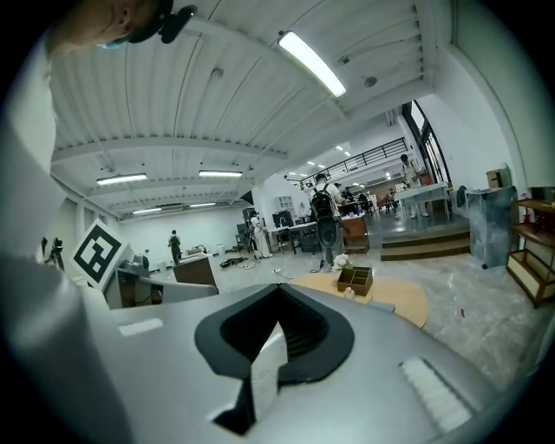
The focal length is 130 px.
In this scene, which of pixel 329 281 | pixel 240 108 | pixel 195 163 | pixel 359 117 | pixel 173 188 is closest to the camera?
pixel 329 281

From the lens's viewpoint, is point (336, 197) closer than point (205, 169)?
Yes

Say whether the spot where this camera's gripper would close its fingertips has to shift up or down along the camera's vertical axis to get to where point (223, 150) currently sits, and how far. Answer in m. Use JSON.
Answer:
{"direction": "up", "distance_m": 1.423}

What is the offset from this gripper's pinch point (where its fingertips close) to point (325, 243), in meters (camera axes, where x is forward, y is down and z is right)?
(1.782, 0.299, 0.701)

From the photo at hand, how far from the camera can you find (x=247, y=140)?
2445 mm

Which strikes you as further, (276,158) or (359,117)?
(276,158)

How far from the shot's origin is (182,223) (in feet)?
15.67

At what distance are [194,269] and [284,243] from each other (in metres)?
3.31

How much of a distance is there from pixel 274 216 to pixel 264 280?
2.58m

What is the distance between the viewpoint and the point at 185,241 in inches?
186.53

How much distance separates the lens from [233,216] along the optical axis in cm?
575.4

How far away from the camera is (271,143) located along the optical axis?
8.217 ft

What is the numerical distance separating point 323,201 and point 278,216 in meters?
2.57

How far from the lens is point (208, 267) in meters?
1.51

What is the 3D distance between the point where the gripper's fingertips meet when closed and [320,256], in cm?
292.7

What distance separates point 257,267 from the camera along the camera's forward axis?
304.0 centimetres

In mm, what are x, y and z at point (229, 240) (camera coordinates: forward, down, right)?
(5560, 925, -2213)

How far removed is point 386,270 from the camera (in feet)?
4.65

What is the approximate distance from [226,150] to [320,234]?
235.4 centimetres

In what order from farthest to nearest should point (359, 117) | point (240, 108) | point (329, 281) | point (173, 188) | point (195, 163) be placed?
point (173, 188) > point (195, 163) > point (359, 117) > point (240, 108) > point (329, 281)

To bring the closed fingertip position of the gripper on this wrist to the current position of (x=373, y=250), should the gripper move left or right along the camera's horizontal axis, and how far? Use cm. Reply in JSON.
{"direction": "right", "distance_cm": 180.4}

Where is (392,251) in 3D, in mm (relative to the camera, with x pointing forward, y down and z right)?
(1640, 501, 1761)

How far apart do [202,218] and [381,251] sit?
602.3cm

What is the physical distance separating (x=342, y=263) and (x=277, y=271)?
1.91 meters

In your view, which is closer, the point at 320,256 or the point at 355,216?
the point at 355,216

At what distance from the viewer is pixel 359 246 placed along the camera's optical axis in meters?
2.29

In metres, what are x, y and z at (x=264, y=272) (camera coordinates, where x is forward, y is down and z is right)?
(2.611, 1.105, -0.318)
